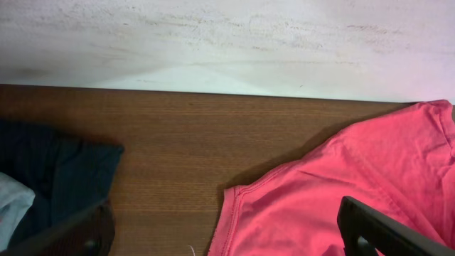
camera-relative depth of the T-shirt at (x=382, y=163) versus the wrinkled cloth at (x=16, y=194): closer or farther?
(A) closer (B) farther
(B)
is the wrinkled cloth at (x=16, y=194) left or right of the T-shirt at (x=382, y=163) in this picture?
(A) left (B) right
(A)
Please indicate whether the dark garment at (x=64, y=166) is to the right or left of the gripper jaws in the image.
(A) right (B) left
(B)
